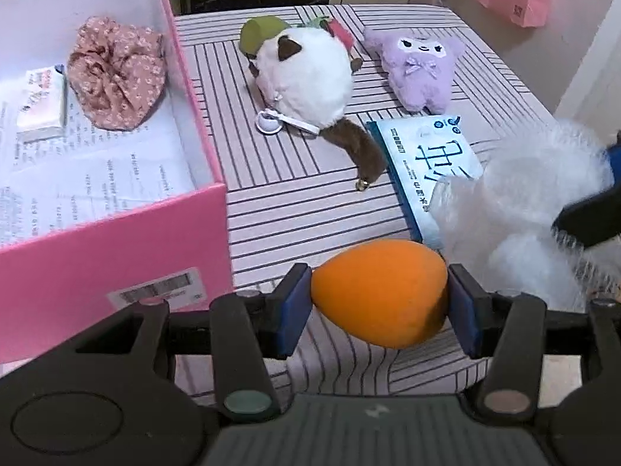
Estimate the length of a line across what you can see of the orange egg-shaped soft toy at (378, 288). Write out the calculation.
True size ≈ 3.4 cm
Edges: (377, 345), (380, 240)
Size in the image = √((380 - 377)² + (345 - 240)²) = 105 px
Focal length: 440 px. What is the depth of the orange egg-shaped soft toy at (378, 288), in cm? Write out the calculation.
Distance from the camera = focal length · true size / size in the image = 440 · 3.4 / 105 = 14.2 cm
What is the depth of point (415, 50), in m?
0.400
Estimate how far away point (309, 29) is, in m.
0.322
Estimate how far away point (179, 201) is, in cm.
15.6
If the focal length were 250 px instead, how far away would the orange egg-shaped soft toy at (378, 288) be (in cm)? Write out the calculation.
Distance from the camera = focal length · true size / size in the image = 250 · 3.4 / 105 = 8.1 cm
